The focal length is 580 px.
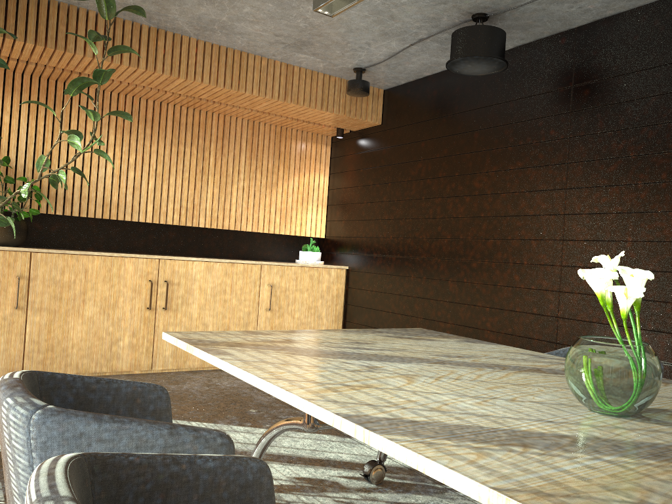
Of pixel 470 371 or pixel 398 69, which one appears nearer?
pixel 470 371

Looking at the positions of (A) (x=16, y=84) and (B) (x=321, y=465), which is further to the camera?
(A) (x=16, y=84)

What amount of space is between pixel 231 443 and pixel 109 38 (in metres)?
3.36

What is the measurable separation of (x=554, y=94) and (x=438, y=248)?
6.32 ft

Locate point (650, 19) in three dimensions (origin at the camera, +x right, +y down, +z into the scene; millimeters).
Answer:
(2406, -1779, 4450)

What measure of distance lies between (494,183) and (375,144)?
208 centimetres

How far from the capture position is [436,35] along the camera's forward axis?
212 inches

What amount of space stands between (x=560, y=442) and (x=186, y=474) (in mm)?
975

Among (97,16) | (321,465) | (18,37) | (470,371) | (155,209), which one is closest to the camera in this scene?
(470,371)

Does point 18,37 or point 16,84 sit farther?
point 16,84

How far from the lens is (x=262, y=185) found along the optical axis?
24.9ft

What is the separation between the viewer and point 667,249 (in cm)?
424

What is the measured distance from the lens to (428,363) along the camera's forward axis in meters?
2.66

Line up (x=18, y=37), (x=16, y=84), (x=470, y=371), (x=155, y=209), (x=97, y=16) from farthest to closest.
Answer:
(x=155, y=209), (x=16, y=84), (x=97, y=16), (x=18, y=37), (x=470, y=371)

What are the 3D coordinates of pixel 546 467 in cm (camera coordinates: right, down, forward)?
(49, 50, 135)

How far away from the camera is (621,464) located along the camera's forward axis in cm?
141

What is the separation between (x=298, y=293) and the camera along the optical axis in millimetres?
7244

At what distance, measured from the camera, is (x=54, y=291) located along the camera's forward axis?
5720 mm

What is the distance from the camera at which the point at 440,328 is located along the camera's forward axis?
614cm

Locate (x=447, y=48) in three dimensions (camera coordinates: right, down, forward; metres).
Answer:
(1.09, -1.99, 5.69)

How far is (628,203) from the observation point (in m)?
4.51

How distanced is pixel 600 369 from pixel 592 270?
1.12ft

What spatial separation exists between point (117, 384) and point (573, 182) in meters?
4.08
